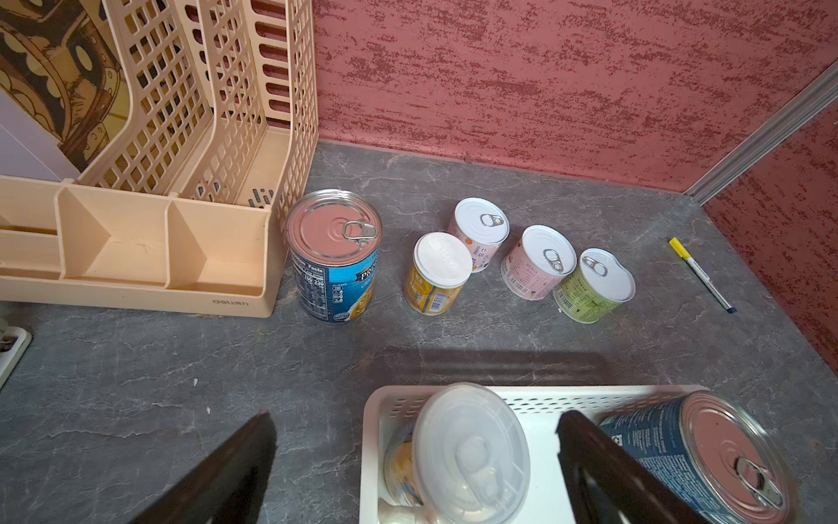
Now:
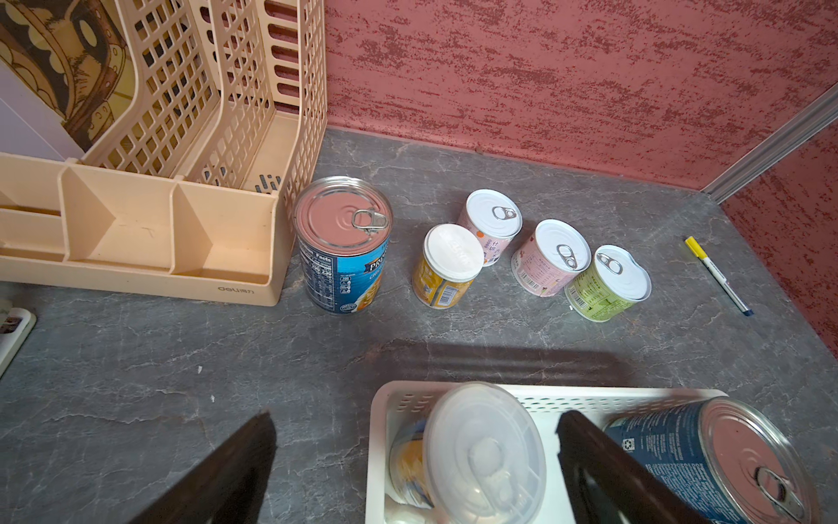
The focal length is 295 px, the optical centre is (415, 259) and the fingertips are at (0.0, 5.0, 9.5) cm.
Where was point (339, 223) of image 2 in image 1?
[331, 234]
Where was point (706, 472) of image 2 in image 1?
[687, 463]
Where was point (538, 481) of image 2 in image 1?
[522, 476]
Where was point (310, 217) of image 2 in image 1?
[302, 229]
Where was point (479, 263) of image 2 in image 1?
[468, 270]
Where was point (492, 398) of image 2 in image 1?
[478, 397]
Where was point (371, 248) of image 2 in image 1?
[362, 258]
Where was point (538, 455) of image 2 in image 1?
[522, 451]
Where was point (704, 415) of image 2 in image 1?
[684, 409]
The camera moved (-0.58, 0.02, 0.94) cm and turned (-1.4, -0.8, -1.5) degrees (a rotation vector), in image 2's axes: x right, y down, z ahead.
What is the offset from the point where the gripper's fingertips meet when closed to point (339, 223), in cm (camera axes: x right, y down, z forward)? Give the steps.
Match in image 1: (331, 234)
Lens distortion: small
Corrected for the turn = (331, 234) rotated by (1.4, 0.8, 1.5) degrees = (336, 225)
Disparity in x = 336 - 339 = -3 px, too small to triangulate
Depth by eye: about 25.5 cm
Right of the camera = (x - centre x) * depth / focal length = (339 - 415) * 25.5 / 295 = -6.6 cm
Down from the camera = (y - centre y) * depth / focal length = (223 - 259) * 25.5 / 295 = -3.1 cm
Offset = (right, down, depth) - fingertips = (-6.6, -3.1, 25.5) - (0.0, 5.0, 9.5) = (-6.6, -8.1, 16.0) cm
Is that point where the fingertips would close? no
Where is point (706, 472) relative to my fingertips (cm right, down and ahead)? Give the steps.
Match in image 1: (687, 463)
Lens distortion: small
Corrected for the turn = (687, 463) rotated by (1.4, 0.8, 1.5) degrees = (685, 462)
Disparity in x = 685 - 706 = -21 px
Pixels from centre = 685 - 415 = 270 px
Depth = (focal length * move right - pixels from centre * move ahead) / disparity = (295 * (-0.58) - 270 * 0.94) / (-21) = (-171.1 - 253.8) / (-21) = -424.9 / (-21) = 20.2 cm
Right of the camera: about 20.0 cm
Down from the camera: about 13.7 cm
Offset = (right, down, depth) - fingertips = (20.0, 13.7, 20.2) - (0.0, 5.0, 9.5) = (20.0, 8.7, 10.7) cm
Is that point where the fingertips would close? no
